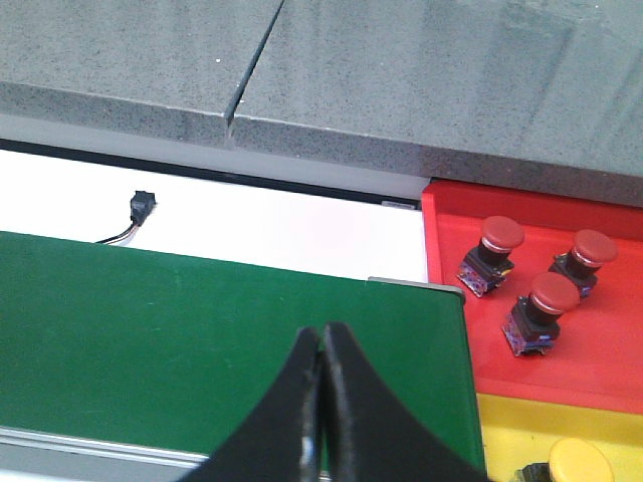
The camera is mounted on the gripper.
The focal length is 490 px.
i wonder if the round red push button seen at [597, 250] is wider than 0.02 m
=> Yes
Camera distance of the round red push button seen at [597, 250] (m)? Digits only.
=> 0.433
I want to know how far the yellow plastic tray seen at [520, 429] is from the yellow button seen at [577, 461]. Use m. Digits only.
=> 0.090
